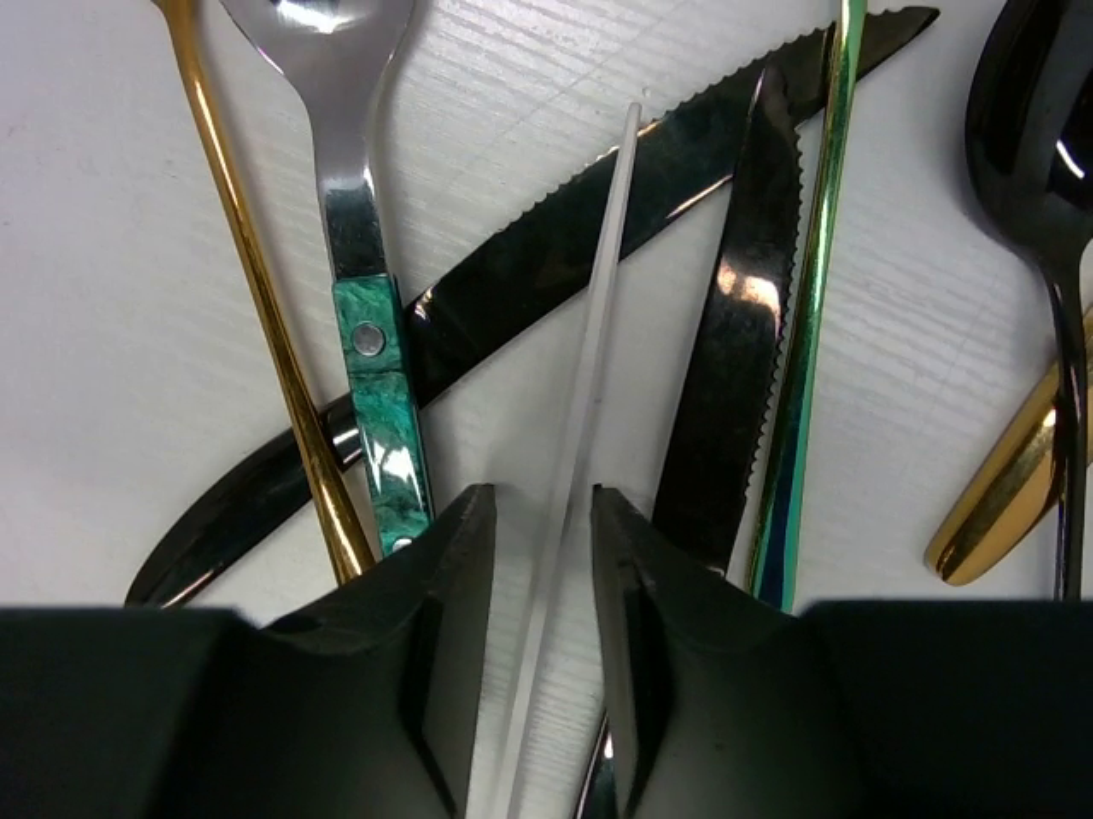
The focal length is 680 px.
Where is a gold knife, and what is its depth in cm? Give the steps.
Location: (1008, 495)
Edge pixels: (984, 462), (1051, 508)
Size in the image = sqrt((1051 - 984)^2 + (508 - 462)^2) = 81 px
True size: about 1.8 cm
Depth = focal length * true size / size in the image = 680 * 1.8 / 81 = 15.1 cm
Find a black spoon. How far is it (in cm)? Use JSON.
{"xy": [1030, 103], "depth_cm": 10.9}
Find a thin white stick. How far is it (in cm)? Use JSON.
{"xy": [571, 470], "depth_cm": 15.1}
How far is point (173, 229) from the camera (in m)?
0.14
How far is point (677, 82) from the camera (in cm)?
12.7
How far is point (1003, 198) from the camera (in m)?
0.12
